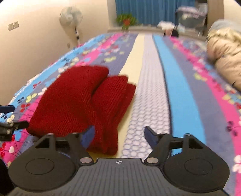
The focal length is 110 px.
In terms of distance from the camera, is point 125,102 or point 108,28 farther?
point 108,28

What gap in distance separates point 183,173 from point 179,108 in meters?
0.31

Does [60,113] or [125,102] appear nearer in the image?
[60,113]

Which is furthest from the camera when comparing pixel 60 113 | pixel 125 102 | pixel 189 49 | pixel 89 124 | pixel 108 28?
pixel 108 28

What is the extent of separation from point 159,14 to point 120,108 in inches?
102.03

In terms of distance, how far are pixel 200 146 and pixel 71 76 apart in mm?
339

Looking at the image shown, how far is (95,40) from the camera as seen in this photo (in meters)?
1.15

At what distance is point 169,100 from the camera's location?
343 mm

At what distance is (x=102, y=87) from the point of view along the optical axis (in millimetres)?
306

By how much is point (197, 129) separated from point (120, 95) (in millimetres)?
234

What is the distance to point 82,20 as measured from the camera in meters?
1.64

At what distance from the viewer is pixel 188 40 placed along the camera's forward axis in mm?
1163

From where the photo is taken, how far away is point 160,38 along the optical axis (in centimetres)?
115.5

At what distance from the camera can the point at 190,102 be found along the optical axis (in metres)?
0.33

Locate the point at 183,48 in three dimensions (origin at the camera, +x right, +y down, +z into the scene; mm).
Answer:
(602, -490, 854)

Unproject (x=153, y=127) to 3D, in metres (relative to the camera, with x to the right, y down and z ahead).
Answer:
(0.086, 0.066, 0.273)

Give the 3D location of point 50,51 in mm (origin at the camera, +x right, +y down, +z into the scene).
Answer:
(-1125, -811, 1473)

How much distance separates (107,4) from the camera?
148.4cm

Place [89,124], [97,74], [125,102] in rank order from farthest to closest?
1. [97,74]
2. [125,102]
3. [89,124]

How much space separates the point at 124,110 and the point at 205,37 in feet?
7.65

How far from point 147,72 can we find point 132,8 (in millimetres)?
2376

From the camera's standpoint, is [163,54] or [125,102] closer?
[125,102]

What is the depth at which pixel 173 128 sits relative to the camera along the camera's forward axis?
0.866ft
